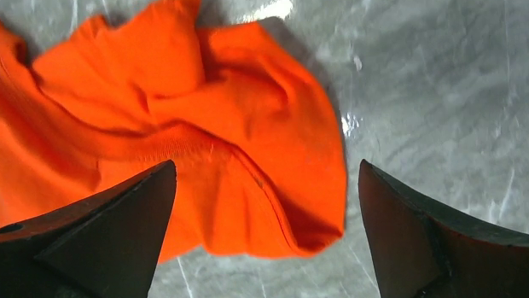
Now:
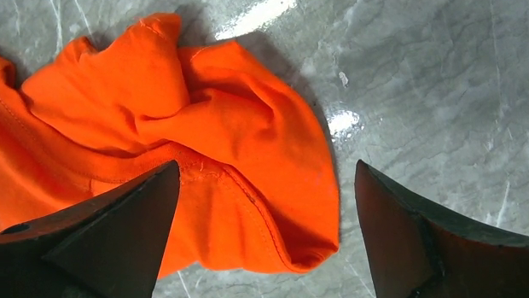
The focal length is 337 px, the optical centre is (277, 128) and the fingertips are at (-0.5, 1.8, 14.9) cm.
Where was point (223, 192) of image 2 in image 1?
[231, 175]
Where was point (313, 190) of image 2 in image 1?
[321, 175]
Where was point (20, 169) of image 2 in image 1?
[25, 146]
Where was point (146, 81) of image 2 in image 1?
[163, 58]
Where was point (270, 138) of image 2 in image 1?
[282, 120]
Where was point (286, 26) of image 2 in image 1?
[304, 11]
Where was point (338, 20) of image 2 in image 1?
[355, 5]
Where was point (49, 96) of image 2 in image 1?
[61, 74]
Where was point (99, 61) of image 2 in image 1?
[115, 39]
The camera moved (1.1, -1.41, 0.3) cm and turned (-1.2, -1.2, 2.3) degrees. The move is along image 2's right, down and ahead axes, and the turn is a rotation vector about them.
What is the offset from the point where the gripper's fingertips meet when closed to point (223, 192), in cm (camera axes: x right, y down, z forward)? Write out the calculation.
In image 1: (231, 175)
Lens distortion: small
Without the rotation = (231, 175) rotated by (1.2, 1.2, -2.3) degrees = (240, 169)
Parallax in y = 169 - 192 = -23 px
Pixels from centre = 169 - 128 = 41 px
Depth = (focal length × move down - pixels from centre × move ahead) / parallax = (337 × (-1.41) - 41 × 0.3) / (-23) = (-475.17 - 12.3) / (-23) = -487.47 / (-23) = 21.2 cm
Right of the camera = (x - centre x) × depth / focal length = (223 - 277) × 21.2 / 337 = -3.4 cm
Down from the camera = (y - centre y) × depth / focal length = (192 - 128) × 21.2 / 337 = 4.0 cm
Offset = (right, down, depth) - fingertips = (-3.4, 4.0, 21.2) - (-0.5, 1.8, 14.9) = (-2.9, 2.2, 6.3) cm
Would closing now pinch that exact spot? no
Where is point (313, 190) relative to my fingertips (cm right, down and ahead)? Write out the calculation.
In image 1: (321, 175)
Lens distortion: small
Without the rotation = (321, 175) rotated by (1.2, 1.2, -2.3) degrees = (330, 166)
Parallax in y = 166 - 190 = -24 px
Pixels from centre = 166 - 128 = 38 px
Depth = (focal length × move down - pixels from centre × move ahead) / parallax = (337 × (-1.41) - 38 × 0.3) / (-24) = (-475.17 - 11.4) / (-24) = -486.57 / (-24) = 20.3 cm
Right of the camera = (x - centre x) × depth / focal length = (313 - 277) × 20.3 / 337 = 2.2 cm
Down from the camera = (y - centre y) × depth / focal length = (190 - 128) × 20.3 / 337 = 3.7 cm
Offset = (right, down, depth) - fingertips = (2.2, 3.7, 20.3) - (-0.5, 1.8, 14.9) = (2.7, 1.9, 5.4) cm
Would closing now pinch that exact spot? no
